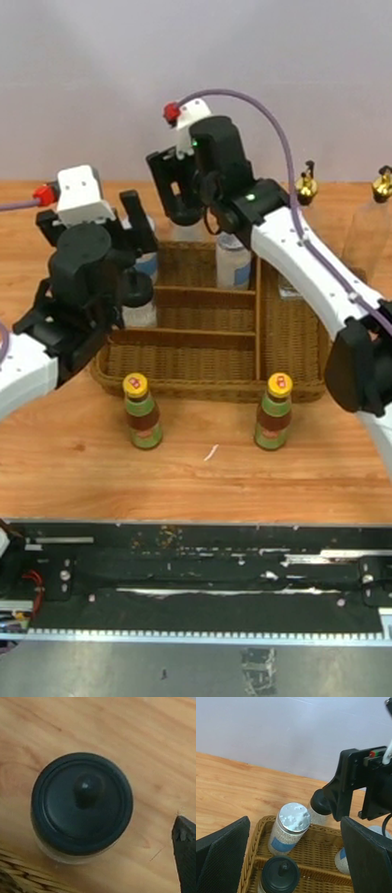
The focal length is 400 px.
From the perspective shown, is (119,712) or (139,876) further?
(119,712)

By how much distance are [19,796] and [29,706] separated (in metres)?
0.085

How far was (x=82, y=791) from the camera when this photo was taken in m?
0.207

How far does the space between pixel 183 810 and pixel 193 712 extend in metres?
0.097

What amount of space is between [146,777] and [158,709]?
69 mm

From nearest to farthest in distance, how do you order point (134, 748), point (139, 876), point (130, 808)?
point (130, 808)
point (139, 876)
point (134, 748)

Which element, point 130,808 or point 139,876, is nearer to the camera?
point 130,808

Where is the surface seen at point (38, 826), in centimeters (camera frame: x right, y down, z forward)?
(-3.5, 1.8, 23.9)

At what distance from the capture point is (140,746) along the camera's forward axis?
0.371m

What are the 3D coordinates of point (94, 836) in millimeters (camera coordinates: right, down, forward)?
(-2, 24, 239)

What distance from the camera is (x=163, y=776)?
1.204 feet

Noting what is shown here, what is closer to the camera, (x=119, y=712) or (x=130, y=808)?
(x=130, y=808)

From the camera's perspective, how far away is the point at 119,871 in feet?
1.126

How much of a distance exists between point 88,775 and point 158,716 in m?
0.195

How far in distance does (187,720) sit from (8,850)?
211mm

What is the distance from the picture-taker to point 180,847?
0.452 ft

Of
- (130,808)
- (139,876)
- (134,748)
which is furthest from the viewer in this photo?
(134,748)

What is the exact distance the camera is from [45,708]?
1.206ft

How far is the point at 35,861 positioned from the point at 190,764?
16.5 cm

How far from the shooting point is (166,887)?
345 millimetres

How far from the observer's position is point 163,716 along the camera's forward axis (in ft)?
1.249

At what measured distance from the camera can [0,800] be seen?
34.4 cm

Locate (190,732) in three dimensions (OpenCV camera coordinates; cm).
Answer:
(8.7, -6.0, 38.0)
